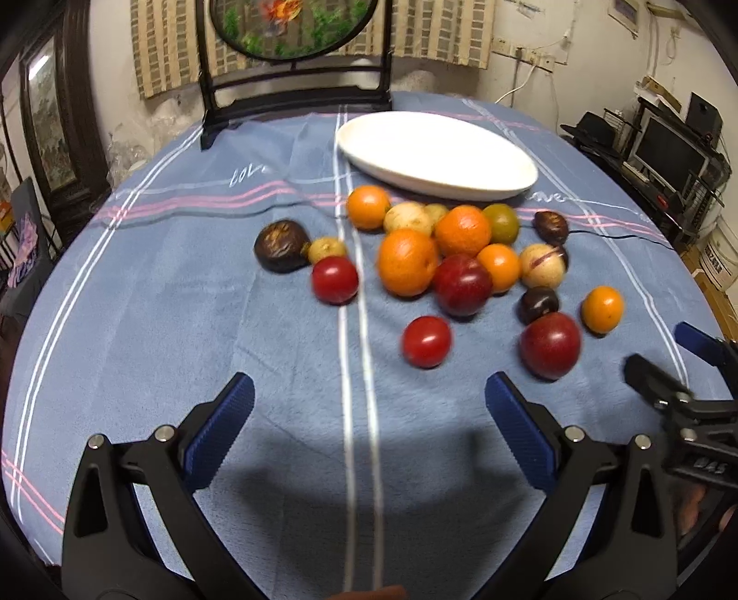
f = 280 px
[INFO] width across the small red fruit located at (x=426, y=338): 1.1 in.
[INFO] width across the orange fruit located at (x=408, y=255): 1.5 in.
[INFO] measured depth of the blue cloth located at (x=160, y=303): 7.1 in.
